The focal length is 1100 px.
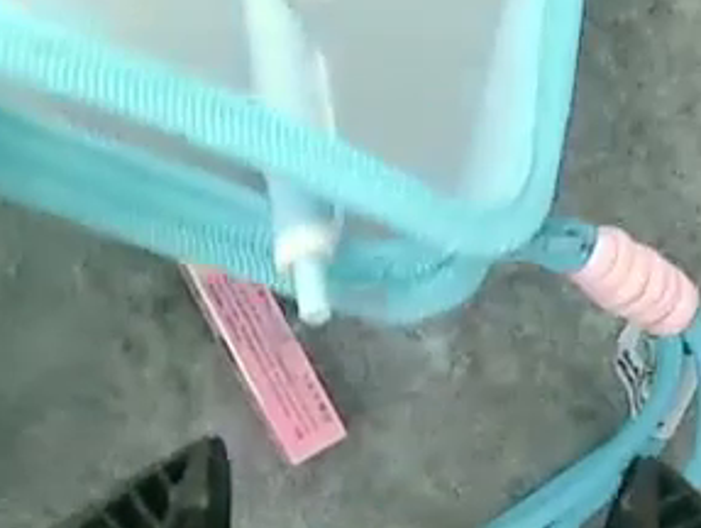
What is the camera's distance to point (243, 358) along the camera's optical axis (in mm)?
264

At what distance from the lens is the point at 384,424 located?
281 mm

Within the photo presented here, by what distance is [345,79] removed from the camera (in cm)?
20.0

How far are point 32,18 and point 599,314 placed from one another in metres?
0.169

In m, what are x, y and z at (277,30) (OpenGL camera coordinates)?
(-0.013, 0.042, -0.201)

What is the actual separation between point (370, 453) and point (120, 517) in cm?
17.0

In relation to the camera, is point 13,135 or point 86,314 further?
point 86,314

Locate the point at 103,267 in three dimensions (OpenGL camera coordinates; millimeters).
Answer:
(-63, -1, -280)

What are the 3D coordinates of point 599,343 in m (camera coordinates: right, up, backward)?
(0.065, -0.021, -0.287)

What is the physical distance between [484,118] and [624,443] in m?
0.116

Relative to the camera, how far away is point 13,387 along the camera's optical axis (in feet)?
0.905

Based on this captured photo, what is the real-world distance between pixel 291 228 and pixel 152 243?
33mm

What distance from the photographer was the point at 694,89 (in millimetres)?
296

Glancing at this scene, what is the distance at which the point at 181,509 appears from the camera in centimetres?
11.5

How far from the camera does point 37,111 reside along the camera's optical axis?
0.640 feet

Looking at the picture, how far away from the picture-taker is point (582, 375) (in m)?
0.286

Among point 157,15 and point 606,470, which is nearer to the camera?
point 157,15

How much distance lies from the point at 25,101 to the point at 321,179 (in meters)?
0.058

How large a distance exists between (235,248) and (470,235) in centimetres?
4.4

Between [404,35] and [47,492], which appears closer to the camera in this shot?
[404,35]

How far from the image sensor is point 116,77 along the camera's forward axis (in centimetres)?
17.1
